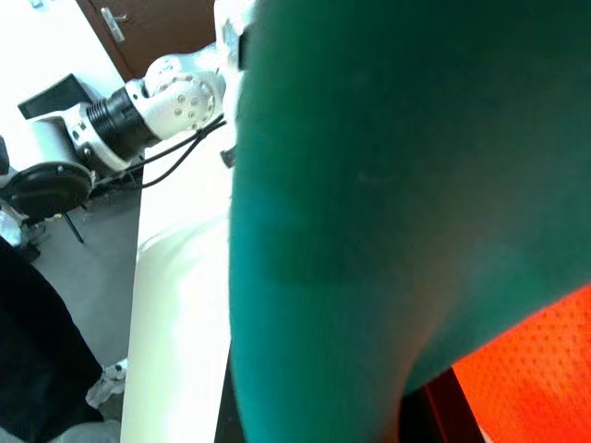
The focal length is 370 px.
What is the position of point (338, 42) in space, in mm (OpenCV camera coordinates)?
(5, -19, 39)

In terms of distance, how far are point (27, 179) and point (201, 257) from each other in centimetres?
17.0

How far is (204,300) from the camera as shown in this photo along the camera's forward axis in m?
0.34

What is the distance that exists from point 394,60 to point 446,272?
0.111ft

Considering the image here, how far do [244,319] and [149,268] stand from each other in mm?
383

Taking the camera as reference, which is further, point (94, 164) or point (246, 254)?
point (94, 164)

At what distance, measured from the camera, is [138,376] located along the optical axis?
301 mm

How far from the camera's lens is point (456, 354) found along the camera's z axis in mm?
67

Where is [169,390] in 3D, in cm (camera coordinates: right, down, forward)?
(-9.5, 13.4, 28.5)

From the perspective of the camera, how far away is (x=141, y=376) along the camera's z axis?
301 mm

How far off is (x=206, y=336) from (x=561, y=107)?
307 mm

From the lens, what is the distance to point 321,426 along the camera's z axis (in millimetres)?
53

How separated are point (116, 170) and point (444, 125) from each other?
338mm

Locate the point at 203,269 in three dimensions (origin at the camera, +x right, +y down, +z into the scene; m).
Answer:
(-0.090, 0.050, 0.375)

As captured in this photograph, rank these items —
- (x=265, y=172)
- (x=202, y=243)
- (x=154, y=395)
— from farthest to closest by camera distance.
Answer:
1. (x=202, y=243)
2. (x=154, y=395)
3. (x=265, y=172)

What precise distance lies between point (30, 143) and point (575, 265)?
0.35 m

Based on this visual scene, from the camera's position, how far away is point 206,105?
322mm

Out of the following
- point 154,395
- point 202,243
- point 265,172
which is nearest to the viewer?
point 265,172

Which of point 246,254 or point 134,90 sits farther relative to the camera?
point 134,90

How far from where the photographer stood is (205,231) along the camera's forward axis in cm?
42.2

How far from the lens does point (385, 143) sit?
0.167 feet

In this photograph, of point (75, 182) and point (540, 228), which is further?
point (75, 182)

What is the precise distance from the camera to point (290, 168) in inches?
1.86
